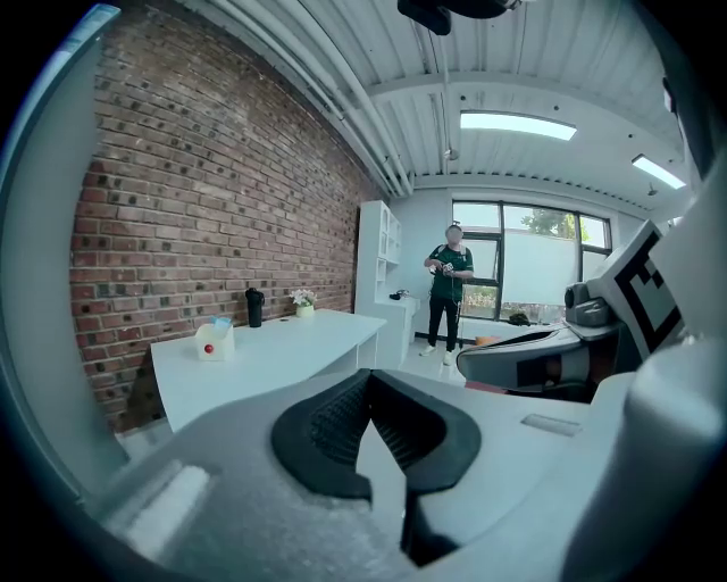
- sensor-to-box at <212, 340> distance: 44 centimeters
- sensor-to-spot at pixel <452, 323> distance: 194 centimeters
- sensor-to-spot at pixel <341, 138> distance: 144 centimeters
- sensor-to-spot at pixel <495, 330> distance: 249 centimeters
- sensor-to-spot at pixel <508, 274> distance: 261 centimeters
